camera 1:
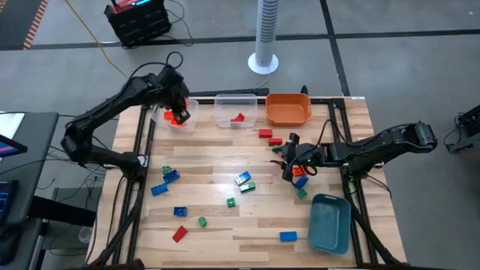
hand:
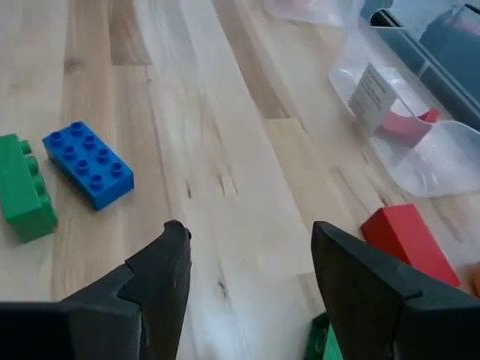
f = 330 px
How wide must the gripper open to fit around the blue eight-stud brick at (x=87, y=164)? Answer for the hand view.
Approximately 3.4 centimeters.
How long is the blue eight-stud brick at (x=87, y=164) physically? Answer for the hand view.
Approximately 6.5 centimeters.
